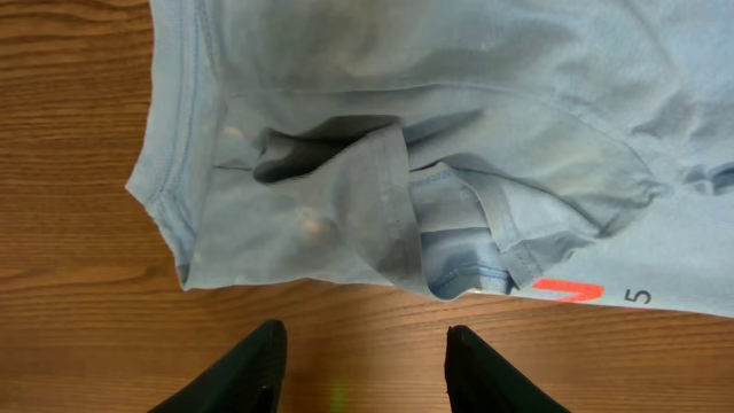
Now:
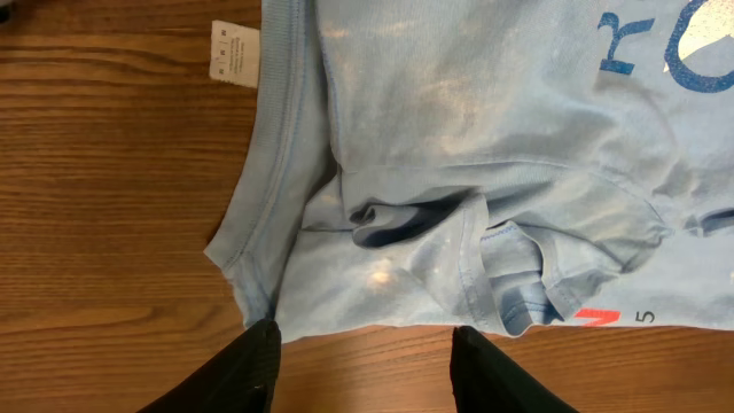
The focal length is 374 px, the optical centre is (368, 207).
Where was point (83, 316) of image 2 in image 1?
[90, 273]
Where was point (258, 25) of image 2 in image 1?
out of view
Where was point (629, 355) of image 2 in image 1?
[684, 337]
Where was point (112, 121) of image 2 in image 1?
[72, 77]
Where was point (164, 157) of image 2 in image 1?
[126, 113]
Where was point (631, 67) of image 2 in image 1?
out of view
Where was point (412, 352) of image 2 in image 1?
[411, 321]
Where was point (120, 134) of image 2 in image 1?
[82, 91]
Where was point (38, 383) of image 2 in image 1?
[70, 333]
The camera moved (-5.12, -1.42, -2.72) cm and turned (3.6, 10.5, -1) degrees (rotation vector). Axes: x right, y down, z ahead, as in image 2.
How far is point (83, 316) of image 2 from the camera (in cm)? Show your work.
Match in image 1: (90, 273)
Lens distortion: small
Corrected for the turn = (90, 273) rotated by (-3.6, -10.5, 1) degrees = (-42, 305)
Disparity in x = -42 − 83 = -125 px
Pixels from centre = -42 − 368 = -410 px
Depth = (focal length × move right − pixels from centre × move ahead) / disparity = (374 × (-5.12) − (-410) × (-2.72)) / (-125) = (-1914.88 − 1115.2) / (-125) = -3030.08 / (-125) = 24.2 cm
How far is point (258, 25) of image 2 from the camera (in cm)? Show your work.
Match in image 1: out of view, so can't triangulate
Depth by eye ≈ 17.3 cm
